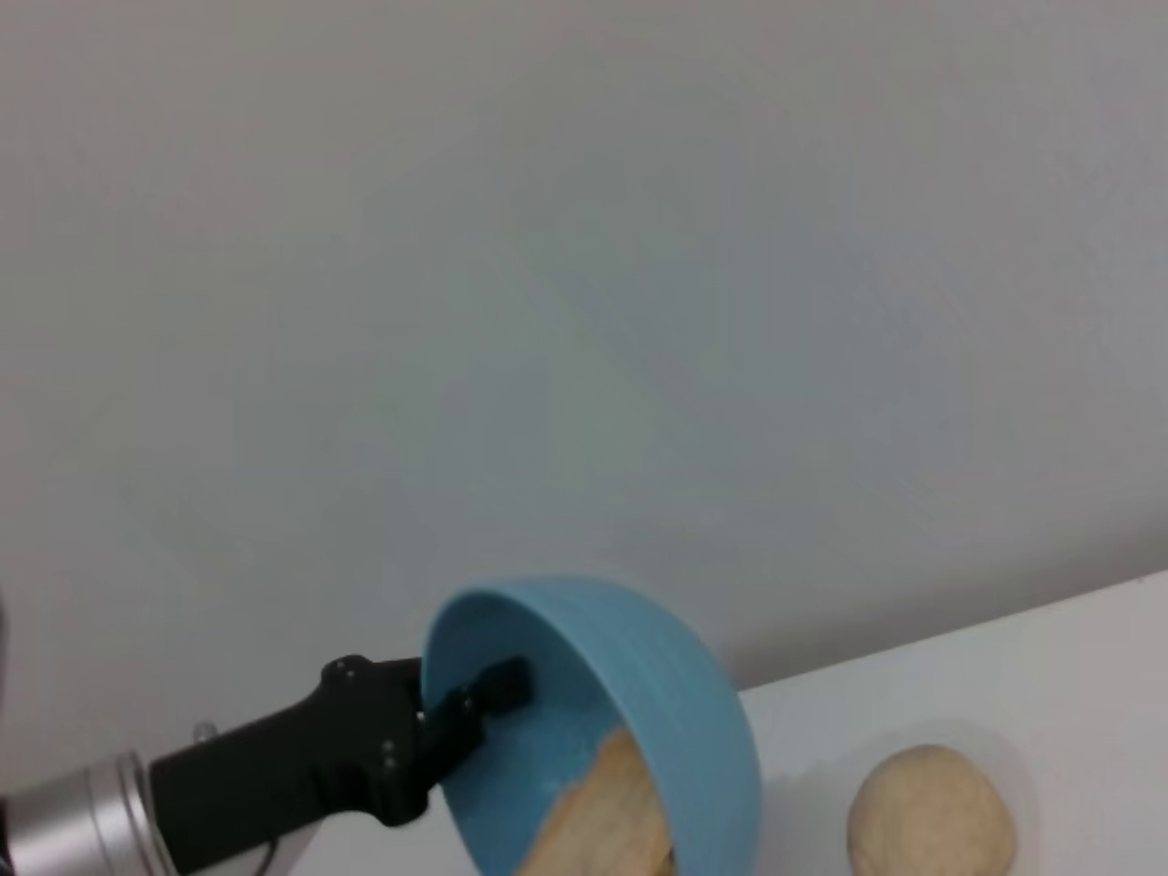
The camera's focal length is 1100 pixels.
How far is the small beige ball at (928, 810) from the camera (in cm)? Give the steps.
Actual size ≈ 5.5 cm
Endpoints: (849, 810), (1010, 810)
Apparent size = 1010 - 849 = 161 px
Depth = focal length · actual size / apparent size = 1100 · 5.5 / 161 = 37.6 cm
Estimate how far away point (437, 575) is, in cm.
69.1
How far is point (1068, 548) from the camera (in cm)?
50.2
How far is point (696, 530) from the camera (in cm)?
58.4
